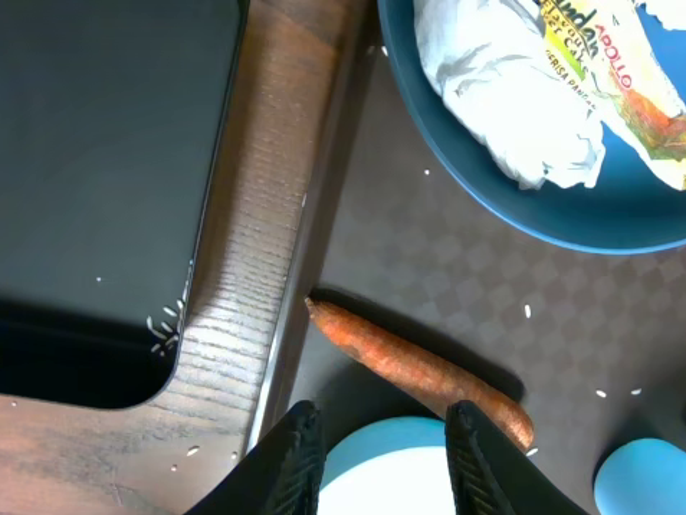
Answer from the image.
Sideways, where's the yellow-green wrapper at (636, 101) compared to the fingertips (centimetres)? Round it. 12 cm right.
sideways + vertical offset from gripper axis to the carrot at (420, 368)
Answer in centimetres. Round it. 2 cm right and 7 cm down.
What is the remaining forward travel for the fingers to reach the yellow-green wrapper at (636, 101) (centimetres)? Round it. 15 cm.
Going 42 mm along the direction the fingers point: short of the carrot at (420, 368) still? Yes.
